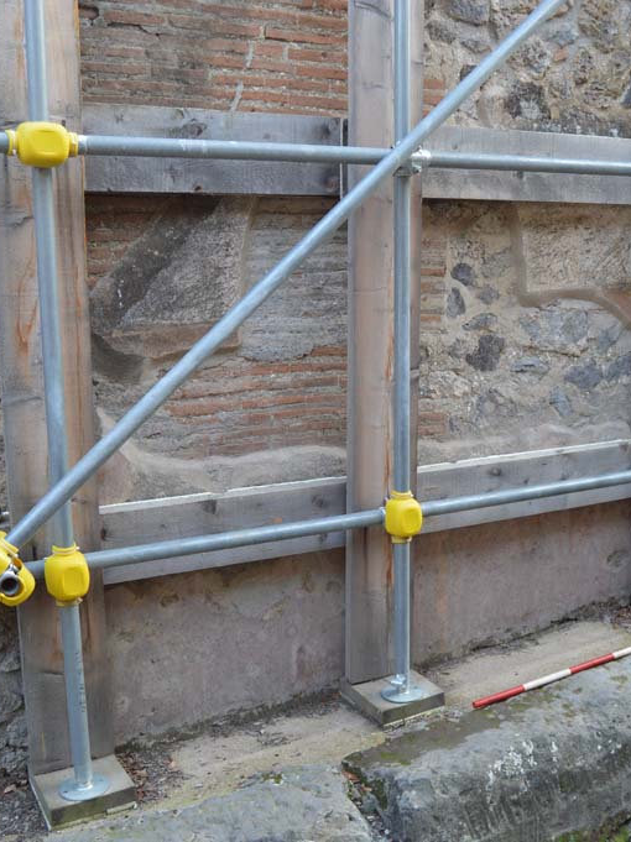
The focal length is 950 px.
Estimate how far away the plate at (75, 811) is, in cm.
261.6
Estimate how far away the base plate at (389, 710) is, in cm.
307.6
